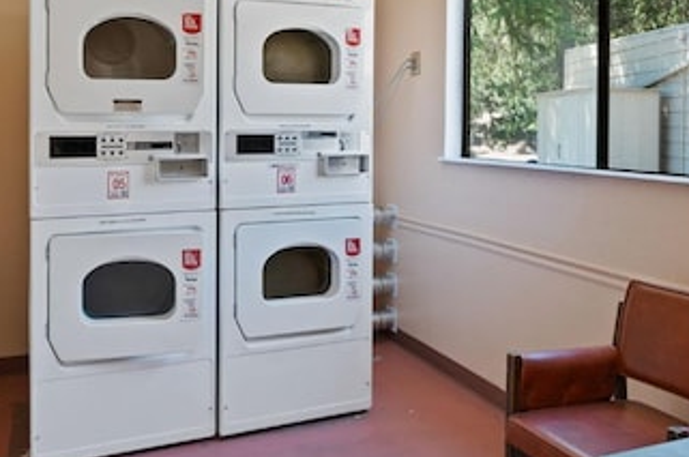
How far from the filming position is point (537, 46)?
3260mm

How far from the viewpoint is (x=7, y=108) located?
3.44 metres

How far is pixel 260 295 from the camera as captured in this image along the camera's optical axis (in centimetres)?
300

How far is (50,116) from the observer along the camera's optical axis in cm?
252

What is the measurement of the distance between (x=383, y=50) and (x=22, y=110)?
2.26 m

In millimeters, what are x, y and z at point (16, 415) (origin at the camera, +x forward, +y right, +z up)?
(3160, -1581, -891)

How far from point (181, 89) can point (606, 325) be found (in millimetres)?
1990

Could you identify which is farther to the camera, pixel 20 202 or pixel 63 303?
pixel 20 202

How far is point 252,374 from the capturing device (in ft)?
9.90

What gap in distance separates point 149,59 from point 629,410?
2246 mm

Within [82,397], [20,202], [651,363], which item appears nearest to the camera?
[651,363]

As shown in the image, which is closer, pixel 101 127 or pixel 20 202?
pixel 101 127

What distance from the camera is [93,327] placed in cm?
266

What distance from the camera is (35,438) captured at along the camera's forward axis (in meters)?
2.64

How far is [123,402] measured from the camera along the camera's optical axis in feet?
9.12

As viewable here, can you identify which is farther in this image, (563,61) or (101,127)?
(563,61)

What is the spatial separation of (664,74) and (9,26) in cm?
318

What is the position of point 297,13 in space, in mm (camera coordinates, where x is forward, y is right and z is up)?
(2920, -216, 970)

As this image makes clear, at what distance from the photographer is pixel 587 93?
9.67 feet

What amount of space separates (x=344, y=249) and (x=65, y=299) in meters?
1.25

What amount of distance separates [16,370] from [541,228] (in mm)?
2882

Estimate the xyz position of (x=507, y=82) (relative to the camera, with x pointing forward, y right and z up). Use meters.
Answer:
(3.47, 0.84, 0.77)

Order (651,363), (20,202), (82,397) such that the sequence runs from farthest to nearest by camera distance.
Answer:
(20,202), (82,397), (651,363)
